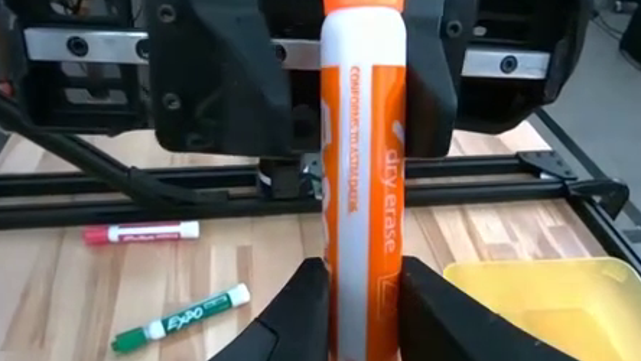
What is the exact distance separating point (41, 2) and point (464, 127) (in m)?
0.146

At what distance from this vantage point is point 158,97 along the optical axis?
136 millimetres

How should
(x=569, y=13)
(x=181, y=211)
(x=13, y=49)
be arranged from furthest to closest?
(x=181, y=211), (x=569, y=13), (x=13, y=49)

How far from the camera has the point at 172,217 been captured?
53.3 cm

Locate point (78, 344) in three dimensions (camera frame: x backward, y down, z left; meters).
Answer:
(-0.409, 0.146, 0.215)

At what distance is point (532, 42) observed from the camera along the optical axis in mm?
169

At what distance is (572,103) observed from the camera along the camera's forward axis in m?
2.625

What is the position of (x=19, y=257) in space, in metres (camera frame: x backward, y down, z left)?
(-0.484, 0.081, 0.313)

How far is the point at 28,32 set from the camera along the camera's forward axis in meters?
0.142

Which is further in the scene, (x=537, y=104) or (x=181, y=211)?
(x=181, y=211)

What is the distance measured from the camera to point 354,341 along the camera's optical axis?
97 millimetres

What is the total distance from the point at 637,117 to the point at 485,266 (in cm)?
267.5

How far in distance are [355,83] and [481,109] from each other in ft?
0.348

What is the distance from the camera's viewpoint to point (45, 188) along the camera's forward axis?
1.809 feet

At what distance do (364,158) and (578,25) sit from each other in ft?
0.369

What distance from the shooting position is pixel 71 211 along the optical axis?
52.1cm

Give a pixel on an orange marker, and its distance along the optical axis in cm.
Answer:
[361, 163], 9.4 cm

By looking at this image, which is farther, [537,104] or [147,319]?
[147,319]
